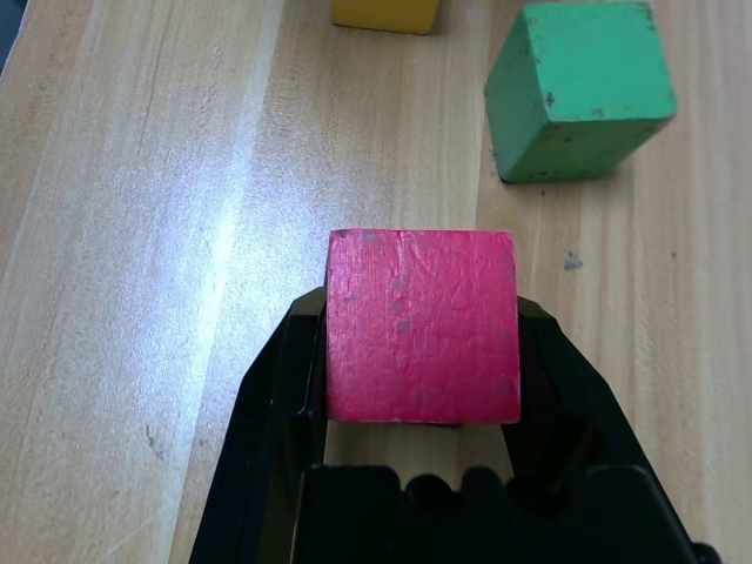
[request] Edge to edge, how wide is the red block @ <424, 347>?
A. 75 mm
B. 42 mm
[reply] B. 42 mm
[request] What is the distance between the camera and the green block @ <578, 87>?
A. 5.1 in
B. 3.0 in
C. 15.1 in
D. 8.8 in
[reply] A. 5.1 in
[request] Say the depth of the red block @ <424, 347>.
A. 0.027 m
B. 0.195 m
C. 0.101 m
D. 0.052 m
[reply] C. 0.101 m
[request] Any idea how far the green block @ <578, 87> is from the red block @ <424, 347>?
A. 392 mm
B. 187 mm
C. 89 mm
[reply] C. 89 mm
